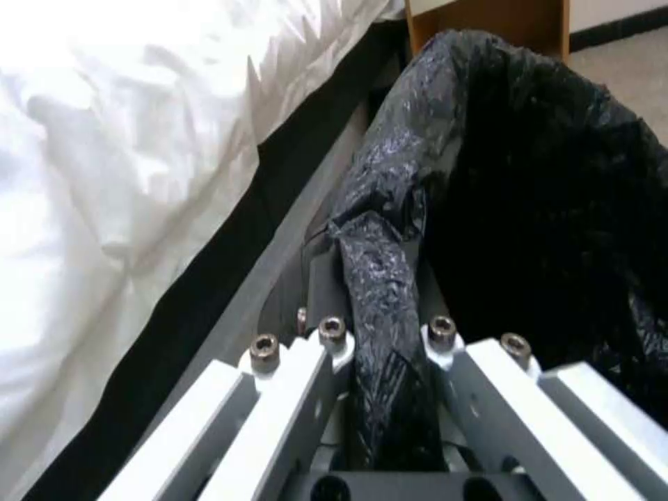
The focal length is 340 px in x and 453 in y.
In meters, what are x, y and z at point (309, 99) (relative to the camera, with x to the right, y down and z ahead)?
(-0.051, -0.226, 0.682)

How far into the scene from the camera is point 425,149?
0.415 feet

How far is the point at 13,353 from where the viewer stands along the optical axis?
0.241 meters

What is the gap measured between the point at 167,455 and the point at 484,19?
1.181 metres

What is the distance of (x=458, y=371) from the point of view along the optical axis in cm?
8.4

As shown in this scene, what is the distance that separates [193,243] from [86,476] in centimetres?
20.1

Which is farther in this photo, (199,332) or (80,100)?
(199,332)

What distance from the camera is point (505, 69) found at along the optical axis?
0.155 metres

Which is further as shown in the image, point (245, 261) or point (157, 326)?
point (245, 261)

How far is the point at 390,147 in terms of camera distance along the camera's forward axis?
12.7 centimetres

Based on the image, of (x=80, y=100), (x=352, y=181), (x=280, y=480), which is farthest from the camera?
(x=80, y=100)

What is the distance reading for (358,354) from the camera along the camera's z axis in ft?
0.300

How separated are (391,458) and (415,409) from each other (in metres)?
0.011

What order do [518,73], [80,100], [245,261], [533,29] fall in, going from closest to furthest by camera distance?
[518,73], [80,100], [245,261], [533,29]

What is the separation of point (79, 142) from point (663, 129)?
1031 mm

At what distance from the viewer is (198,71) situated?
1.253 feet

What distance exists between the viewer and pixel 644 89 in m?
0.837

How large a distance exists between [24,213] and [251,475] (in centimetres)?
30.2

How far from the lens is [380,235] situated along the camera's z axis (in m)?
0.112

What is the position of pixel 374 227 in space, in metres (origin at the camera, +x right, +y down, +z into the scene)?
(0.014, -0.005, 0.114)

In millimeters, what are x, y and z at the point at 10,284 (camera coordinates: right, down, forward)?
(-238, 20, 244)

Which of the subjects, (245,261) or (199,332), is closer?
(199,332)

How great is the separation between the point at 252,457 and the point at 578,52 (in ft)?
4.684
